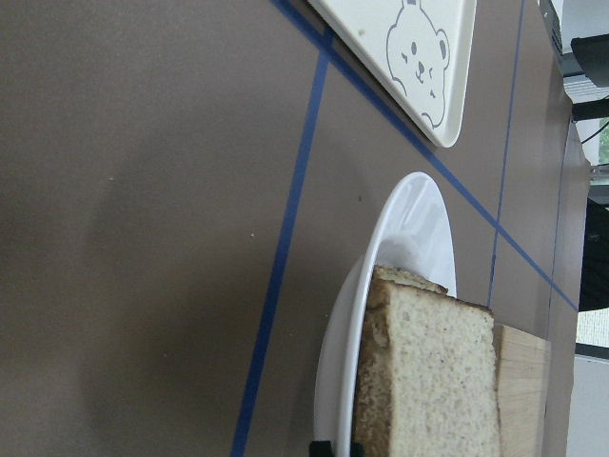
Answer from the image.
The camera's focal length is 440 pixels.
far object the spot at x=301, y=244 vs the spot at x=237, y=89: spot at x=301, y=244
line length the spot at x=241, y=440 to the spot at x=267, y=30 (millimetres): 214
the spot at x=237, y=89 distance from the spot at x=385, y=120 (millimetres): 151
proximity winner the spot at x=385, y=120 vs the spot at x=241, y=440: spot at x=241, y=440
